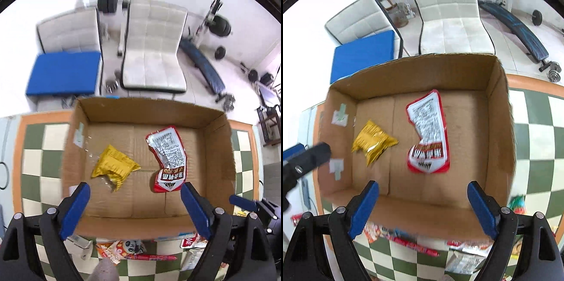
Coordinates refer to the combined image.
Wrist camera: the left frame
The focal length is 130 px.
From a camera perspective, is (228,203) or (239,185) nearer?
(228,203)

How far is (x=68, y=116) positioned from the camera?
32.3 centimetres

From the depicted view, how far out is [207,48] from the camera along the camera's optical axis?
5.115 ft

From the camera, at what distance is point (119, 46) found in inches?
50.60

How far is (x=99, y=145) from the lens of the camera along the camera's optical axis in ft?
0.998

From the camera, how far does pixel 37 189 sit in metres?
0.258

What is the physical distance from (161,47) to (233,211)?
1018 millimetres

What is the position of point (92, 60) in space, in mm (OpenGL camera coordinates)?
(-266, 458, -621)

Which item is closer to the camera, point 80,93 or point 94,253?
point 94,253

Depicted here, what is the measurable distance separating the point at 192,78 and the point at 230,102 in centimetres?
51.1

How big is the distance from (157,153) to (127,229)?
180 millimetres

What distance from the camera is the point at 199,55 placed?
123.8 centimetres

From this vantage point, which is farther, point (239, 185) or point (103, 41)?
point (103, 41)

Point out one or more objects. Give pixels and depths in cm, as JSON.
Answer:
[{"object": "cardboard box", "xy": [134, 224], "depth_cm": 23.0}, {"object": "red-and-white packet", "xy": [169, 157], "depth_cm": 29.3}, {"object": "white seat cushion", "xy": [153, 56], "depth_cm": 81.1}, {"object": "yellow packet", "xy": [115, 167], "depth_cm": 26.4}]

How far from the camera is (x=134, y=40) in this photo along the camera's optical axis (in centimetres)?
73.2

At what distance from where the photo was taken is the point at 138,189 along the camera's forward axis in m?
0.291

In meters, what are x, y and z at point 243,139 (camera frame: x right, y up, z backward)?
(0.380, 0.009, -0.383)

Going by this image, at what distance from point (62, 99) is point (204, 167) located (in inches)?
29.50
